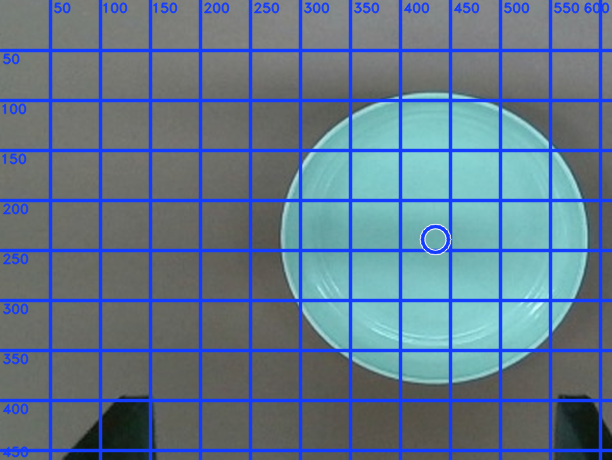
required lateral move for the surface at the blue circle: right
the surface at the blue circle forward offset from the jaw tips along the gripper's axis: 29.6 cm
